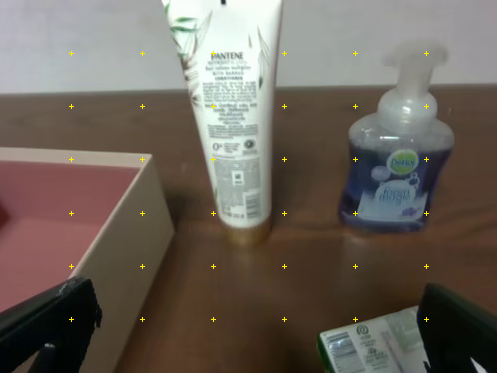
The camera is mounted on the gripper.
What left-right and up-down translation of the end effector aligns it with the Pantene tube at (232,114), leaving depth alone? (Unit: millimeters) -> Correction is 15 millimeters to the left and 18 millimeters up.
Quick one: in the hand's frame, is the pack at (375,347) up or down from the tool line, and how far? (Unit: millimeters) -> 108 millimeters down in the tool frame.
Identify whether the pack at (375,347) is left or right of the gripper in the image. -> Hmm, right.
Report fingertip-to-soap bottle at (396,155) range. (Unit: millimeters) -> About 204 millimeters from the soap bottle at (396,155).
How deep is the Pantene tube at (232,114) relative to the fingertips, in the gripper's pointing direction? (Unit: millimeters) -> About 164 millimeters.
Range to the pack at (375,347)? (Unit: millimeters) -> Somewhere near 209 millimeters.
